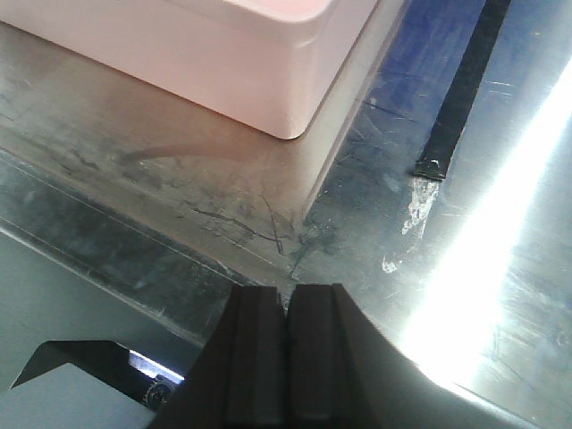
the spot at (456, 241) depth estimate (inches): 9.1
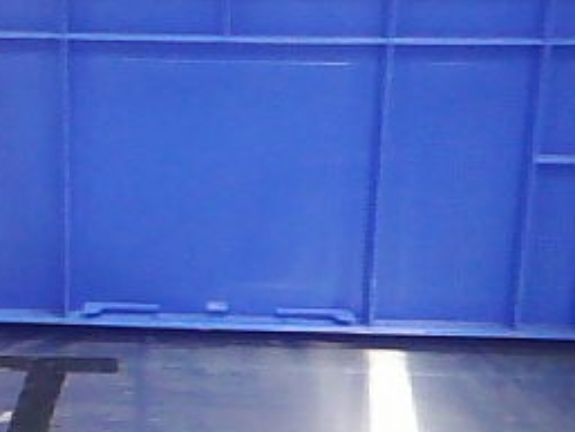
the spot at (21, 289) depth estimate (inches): 20.1
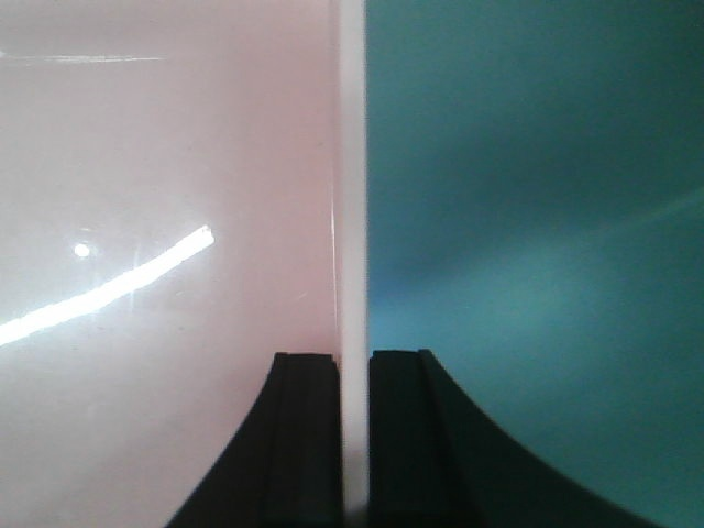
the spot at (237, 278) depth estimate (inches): 6.7
